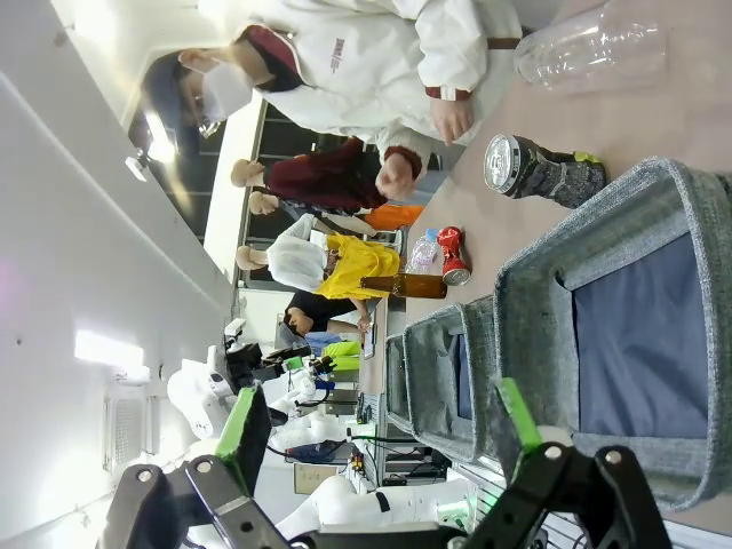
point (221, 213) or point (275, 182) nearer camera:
Point (275, 182)
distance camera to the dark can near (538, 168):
36 cm
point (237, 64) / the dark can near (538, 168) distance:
62 cm
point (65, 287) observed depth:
195 cm
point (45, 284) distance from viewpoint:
176 cm
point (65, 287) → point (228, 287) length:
353 cm
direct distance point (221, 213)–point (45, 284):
380 cm
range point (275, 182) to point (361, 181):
54 cm
